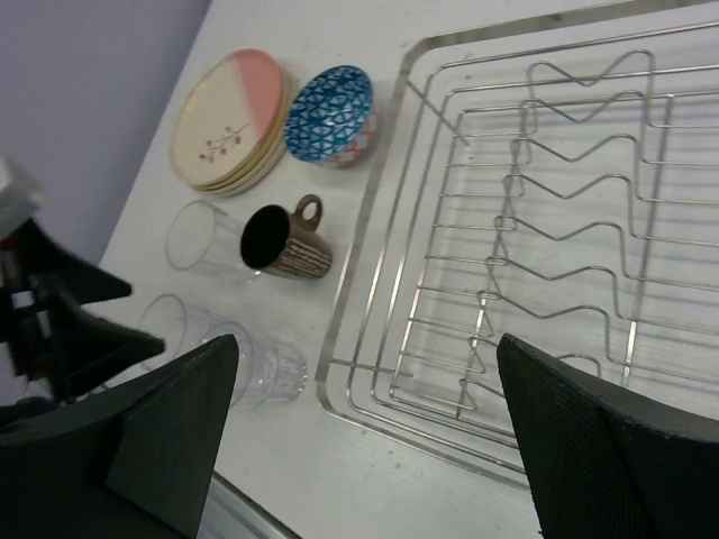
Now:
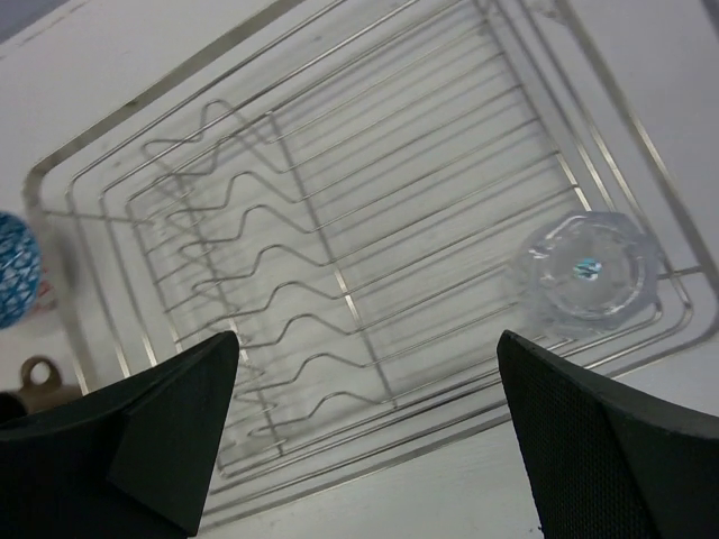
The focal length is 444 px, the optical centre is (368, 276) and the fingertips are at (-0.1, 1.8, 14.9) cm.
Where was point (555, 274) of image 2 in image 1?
out of view
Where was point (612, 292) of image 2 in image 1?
out of view
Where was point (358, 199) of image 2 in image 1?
[701, 234]
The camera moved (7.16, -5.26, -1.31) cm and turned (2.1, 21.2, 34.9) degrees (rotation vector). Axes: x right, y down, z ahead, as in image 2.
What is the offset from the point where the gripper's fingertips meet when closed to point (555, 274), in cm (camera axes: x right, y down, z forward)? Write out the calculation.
Same point in image 1: out of view, so can't triangulate
Depth by eye ≈ 23.6 cm
Right of the camera = (x - centre x) × depth / focal length = (555 - 368) × 23.6 / 444 = 9.9 cm
Down from the camera = (y - centre y) × depth / focal length = (274 - 276) × 23.6 / 444 = -0.1 cm
Offset = (right, down, depth) - fingertips = (9.9, -0.1, 23.6) - (-0.1, 1.8, 14.9) = (10.0, -1.9, 8.7) cm
Between the fingers? no
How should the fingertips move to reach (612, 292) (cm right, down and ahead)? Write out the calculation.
Same point in image 1: out of view, so can't triangulate
Depth by eye ≈ 22.9 cm
Right of the camera ≈ 12.8 cm
Down from the camera ≈ 0.8 cm
Offset = (right, down, depth) - fingertips = (12.8, 0.8, 22.9) - (-0.1, 1.8, 14.9) = (12.9, -1.0, 8.0) cm
Between the fingers? no
